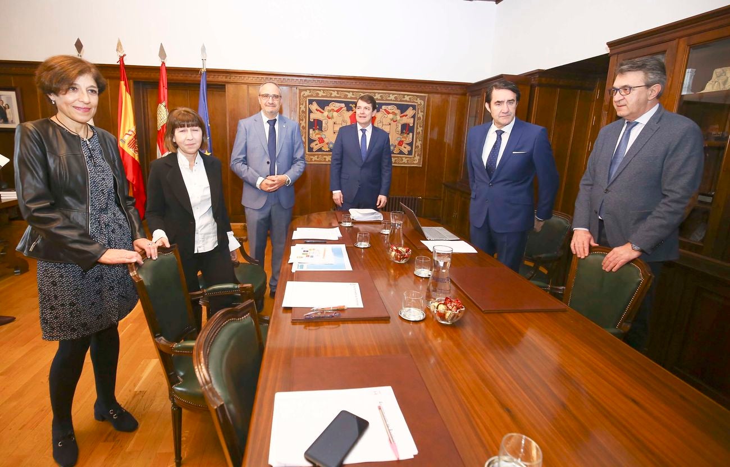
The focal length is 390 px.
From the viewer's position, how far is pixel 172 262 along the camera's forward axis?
1693 mm

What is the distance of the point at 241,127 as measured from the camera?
3143 millimetres

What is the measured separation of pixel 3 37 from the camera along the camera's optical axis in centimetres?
472

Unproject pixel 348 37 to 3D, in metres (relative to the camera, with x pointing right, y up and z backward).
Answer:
(-0.22, 2.60, -5.11)

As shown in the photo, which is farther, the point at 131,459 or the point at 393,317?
the point at 131,459

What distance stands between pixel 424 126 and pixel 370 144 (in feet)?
7.40

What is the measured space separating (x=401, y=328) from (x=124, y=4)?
219 inches

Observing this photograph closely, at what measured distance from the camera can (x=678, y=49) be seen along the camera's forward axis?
2.34 meters

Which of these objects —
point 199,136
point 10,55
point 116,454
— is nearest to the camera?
point 116,454

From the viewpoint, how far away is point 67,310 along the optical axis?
157cm

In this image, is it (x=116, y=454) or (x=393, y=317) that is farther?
(x=116, y=454)

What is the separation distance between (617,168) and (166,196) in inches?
94.3

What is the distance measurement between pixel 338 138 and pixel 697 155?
2556 millimetres

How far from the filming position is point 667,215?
71.9 inches

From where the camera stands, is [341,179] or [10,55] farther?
[10,55]

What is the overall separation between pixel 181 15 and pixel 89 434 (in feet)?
15.7

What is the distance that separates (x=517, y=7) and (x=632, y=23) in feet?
6.33

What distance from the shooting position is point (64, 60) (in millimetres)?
1485

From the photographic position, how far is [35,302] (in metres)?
3.26

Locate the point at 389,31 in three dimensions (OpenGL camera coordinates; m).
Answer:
(0.34, 2.72, -5.17)

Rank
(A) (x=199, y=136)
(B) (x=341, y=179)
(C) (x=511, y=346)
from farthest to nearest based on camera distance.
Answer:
(B) (x=341, y=179), (A) (x=199, y=136), (C) (x=511, y=346)

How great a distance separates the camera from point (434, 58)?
5.33m

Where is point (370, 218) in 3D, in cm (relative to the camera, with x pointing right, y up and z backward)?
(4, 11, -281)
